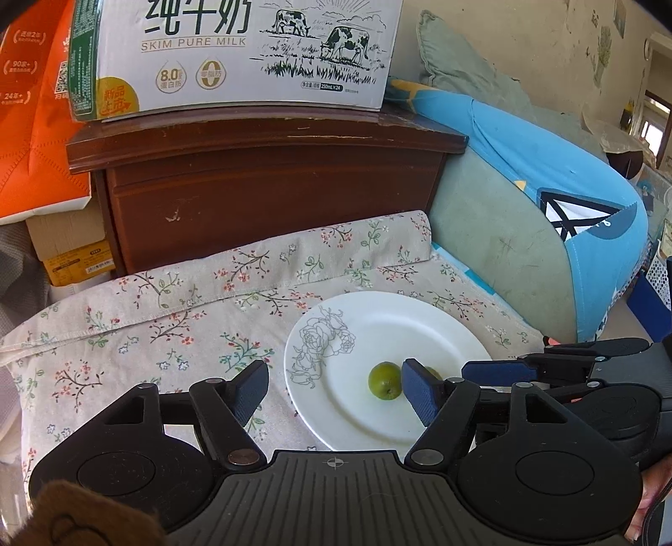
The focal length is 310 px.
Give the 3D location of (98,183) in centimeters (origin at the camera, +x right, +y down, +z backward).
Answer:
(-22.0, -9.9, -21.5)

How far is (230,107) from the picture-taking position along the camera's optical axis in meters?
0.262

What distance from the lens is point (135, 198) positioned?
0.790 feet

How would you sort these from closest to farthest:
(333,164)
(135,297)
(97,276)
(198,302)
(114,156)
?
(114,156)
(135,297)
(198,302)
(333,164)
(97,276)

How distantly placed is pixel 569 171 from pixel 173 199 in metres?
0.444

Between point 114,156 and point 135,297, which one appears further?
point 135,297

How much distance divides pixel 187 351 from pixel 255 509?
24.0 centimetres

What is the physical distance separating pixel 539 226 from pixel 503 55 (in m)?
0.874

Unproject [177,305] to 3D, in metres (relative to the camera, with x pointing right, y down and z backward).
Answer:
(-0.158, 0.015, -0.281)

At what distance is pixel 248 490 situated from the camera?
0.050 meters

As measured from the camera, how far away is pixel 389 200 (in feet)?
1.381

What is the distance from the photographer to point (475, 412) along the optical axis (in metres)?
0.083

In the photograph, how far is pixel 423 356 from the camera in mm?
294

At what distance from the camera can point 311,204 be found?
354mm

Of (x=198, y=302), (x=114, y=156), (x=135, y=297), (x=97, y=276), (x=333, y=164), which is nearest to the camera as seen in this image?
(x=114, y=156)

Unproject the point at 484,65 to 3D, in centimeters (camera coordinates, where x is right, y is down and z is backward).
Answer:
(42.2, -64.3, -64.8)

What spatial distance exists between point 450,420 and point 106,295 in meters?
0.310

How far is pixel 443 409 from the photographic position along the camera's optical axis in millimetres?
81

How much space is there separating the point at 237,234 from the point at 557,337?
16.71 inches

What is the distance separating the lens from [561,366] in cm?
16.2

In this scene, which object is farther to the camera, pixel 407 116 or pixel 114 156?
pixel 407 116

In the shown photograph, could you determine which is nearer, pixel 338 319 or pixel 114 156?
pixel 114 156

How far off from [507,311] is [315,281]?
0.861 ft
